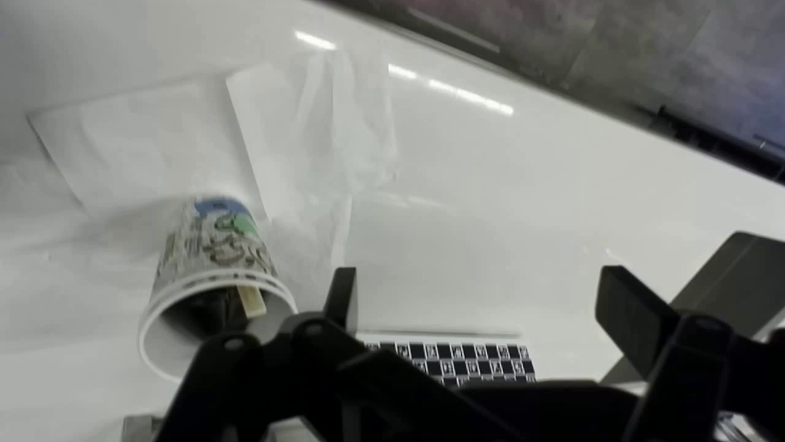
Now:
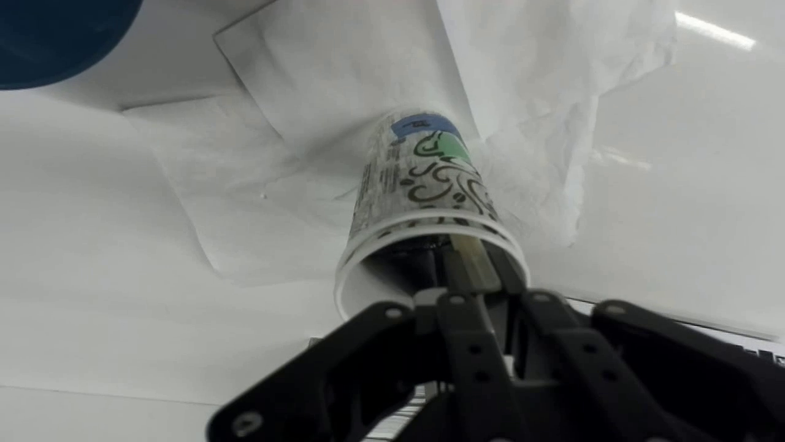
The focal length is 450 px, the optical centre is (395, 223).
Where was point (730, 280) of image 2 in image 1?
[473, 298]
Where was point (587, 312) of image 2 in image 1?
[377, 342]
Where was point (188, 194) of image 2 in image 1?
out of view
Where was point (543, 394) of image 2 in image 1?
on the gripper
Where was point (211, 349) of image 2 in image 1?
out of view
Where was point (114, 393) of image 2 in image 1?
out of view
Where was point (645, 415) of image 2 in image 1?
on the gripper
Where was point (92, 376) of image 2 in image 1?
out of view
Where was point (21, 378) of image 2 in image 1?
out of view
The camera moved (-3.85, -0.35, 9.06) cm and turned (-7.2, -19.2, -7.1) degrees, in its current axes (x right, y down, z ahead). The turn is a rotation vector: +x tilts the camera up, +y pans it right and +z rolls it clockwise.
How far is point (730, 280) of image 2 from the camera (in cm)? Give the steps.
In image 1: (473, 298)
Lens distortion: small
With the camera's turn undone = (473, 298) rotated by (7.2, 19.2, 7.1) degrees = (634, 266)
Disparity in x = 634 - 730 = -96 px
Pixels from centre = 634 - 395 = 239 px
Depth = (focal length * move right - pixels from centre * move ahead) / disparity = (450 * (-3.85) - 239 * 9.06) / (-96) = (-1732.5 - 2165.34) / (-96) = -3897.84 / (-96) = 40.6 cm
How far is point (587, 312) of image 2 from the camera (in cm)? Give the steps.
In image 1: (377, 342)
Lens distortion: small
With the camera's turn undone = (377, 342) rotated by (7.2, 19.2, 7.1) degrees = (518, 293)
Disparity in x = 518 - 587 = -69 px
Pixels from centre = 518 - 395 = 123 px
Depth = (focal length * move right - pixels from centre * move ahead) / disparity = (450 * (-3.85) - 123 * 9.06) / (-69) = (-1732.5 - 1114.38) / (-69) = -2846.88 / (-69) = 41.3 cm
